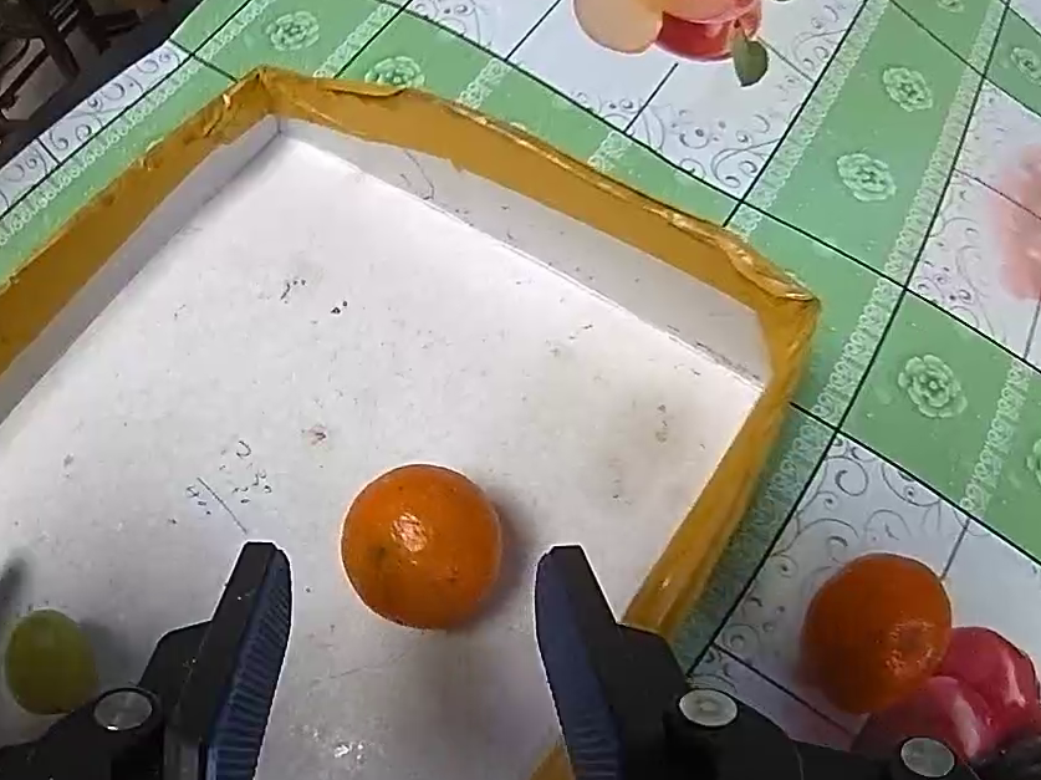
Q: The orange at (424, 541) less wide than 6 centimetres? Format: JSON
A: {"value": true}
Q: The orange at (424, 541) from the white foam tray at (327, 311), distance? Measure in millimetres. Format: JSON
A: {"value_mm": 89}
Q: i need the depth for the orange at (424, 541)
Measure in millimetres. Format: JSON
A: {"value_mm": 154}
